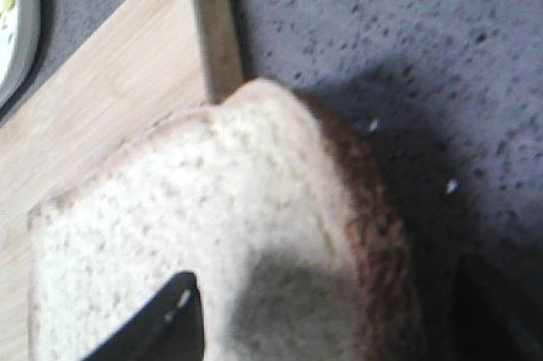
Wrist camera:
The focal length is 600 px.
Sweeping your eyes across from the right edge, would the cutting board at x=165, y=54 be seen before or after the midpoint?
=> after
Would swinging the camera right bring the cutting board at x=165, y=54 closer to the middle of the image?
=> no
